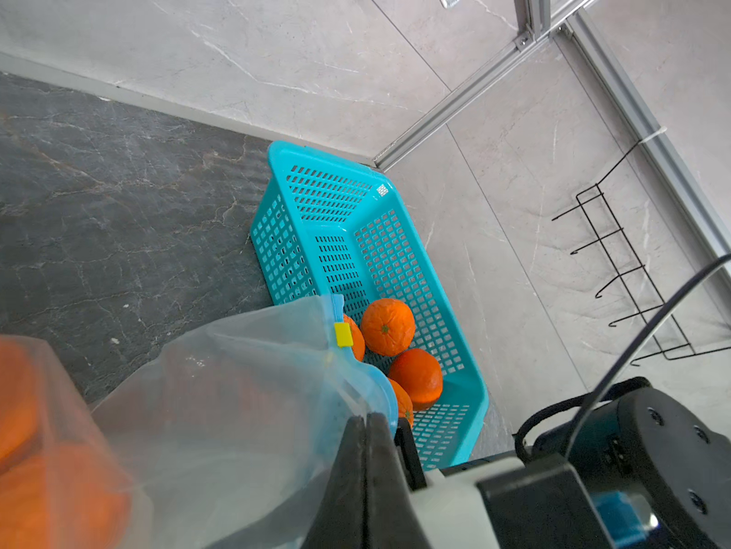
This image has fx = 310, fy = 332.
- more distant of the spot at pixel (166, 225) / the spot at pixel (597, 243): The spot at pixel (597, 243).
- the spot at pixel (47, 174) range from camera: 0.237 metres.
- measured depth of the spot at pixel (591, 143): 0.602 metres.
- Euclidean distance the spot at pixel (362, 475) to the spot at pixel (166, 225): 0.304 metres.
- distance camera to the spot at pixel (362, 475): 0.073 metres.
- the spot at pixel (643, 297) distance to camera: 0.598 metres.
- the spot at pixel (618, 115) to the spot at pixel (47, 174) dist: 0.832 metres.
